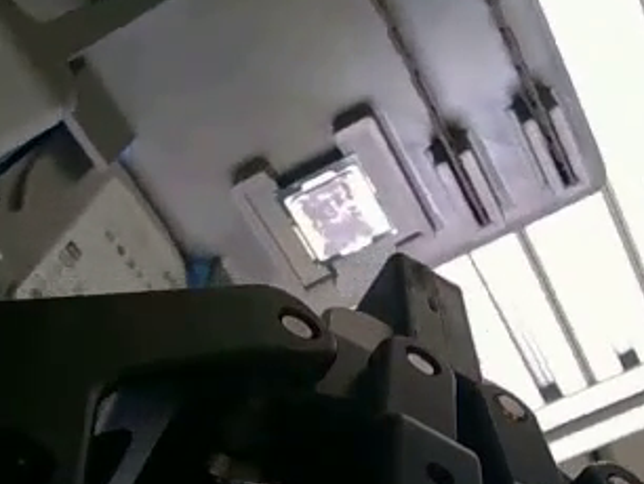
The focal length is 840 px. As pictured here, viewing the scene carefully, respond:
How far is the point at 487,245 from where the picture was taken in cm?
36.0

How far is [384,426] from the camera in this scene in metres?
0.095

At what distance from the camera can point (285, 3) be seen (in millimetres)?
316

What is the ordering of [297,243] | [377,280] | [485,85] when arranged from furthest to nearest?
[297,243], [485,85], [377,280]

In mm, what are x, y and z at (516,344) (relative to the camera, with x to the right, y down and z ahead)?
(91, 48, 380)

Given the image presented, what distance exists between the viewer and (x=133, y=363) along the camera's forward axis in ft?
0.298

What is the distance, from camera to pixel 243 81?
32.8cm

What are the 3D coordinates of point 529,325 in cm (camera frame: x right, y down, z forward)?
(9.5, 3.8, 37.5)

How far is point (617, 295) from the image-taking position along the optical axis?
366 millimetres

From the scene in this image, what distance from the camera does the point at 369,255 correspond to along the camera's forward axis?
350 millimetres

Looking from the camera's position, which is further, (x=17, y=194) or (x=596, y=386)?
(x=596, y=386)

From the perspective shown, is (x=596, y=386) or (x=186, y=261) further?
(x=596, y=386)

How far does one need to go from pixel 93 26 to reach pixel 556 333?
0.240 meters

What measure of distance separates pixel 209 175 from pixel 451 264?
0.361 feet

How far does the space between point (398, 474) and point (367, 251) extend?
10.43 inches

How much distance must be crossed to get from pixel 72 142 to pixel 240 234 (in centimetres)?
7.7

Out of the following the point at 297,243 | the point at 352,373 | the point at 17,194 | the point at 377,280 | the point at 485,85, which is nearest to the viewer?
the point at 352,373

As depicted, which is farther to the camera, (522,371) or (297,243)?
(522,371)

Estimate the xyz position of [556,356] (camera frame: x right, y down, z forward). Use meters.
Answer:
(0.110, 0.054, 0.381)

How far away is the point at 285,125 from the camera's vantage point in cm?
33.4

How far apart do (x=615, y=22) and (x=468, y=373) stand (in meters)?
0.237

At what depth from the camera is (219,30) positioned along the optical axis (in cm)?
32.1

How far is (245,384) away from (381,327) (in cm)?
3.8
